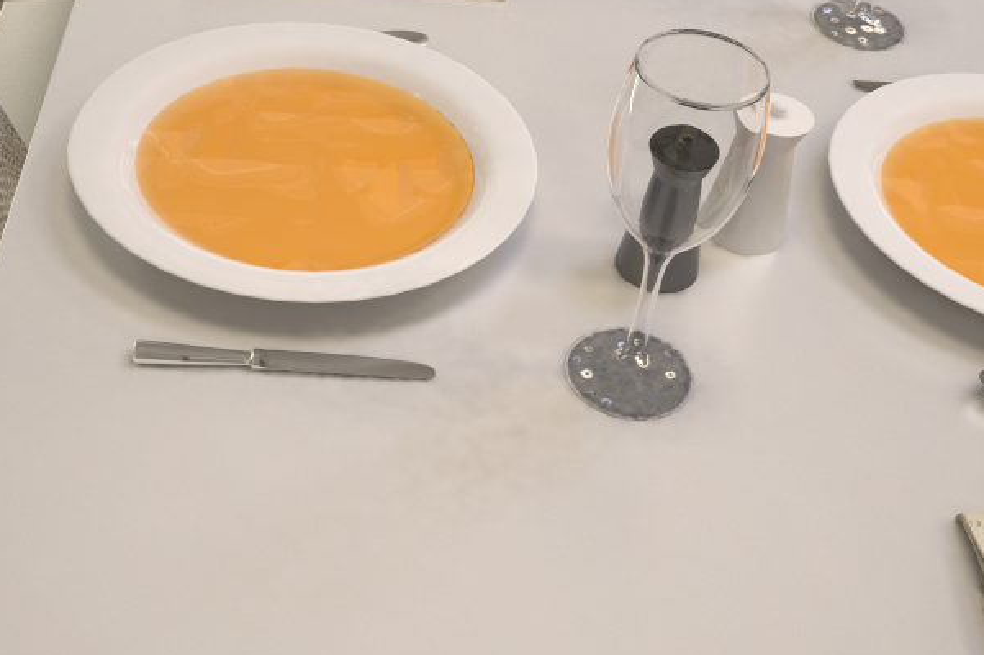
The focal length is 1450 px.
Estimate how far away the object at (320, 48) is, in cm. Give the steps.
Opposite edges: (66, 163), (536, 163)
Physical size ≈ 33.0 cm
Apparent size = 536 − 66 = 470 px
Distance from the camera = focal length × physical size ÷ apparent size = 1450 × 33.0 ÷ 470 = 101.8 cm
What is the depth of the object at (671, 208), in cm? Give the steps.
Opposite edges: (718, 33), (602, 412)
Physical size ≈ 23.2 cm
Apparent size = √((718 − 602)² + (412 − 33)²) = 396 px
Distance from the camera = focal length × physical size ÷ apparent size = 1450 × 23.2 ÷ 396 = 84.9 cm
